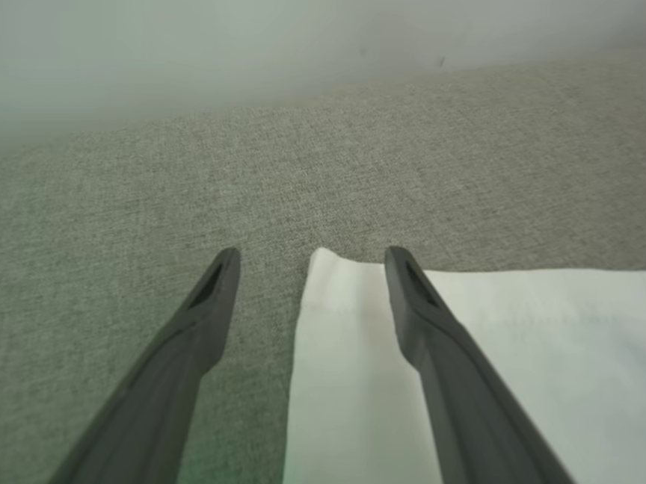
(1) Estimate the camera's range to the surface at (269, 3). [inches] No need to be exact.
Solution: 10
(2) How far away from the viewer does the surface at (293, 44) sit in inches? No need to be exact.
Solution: 11
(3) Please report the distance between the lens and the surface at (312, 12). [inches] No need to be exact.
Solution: 10
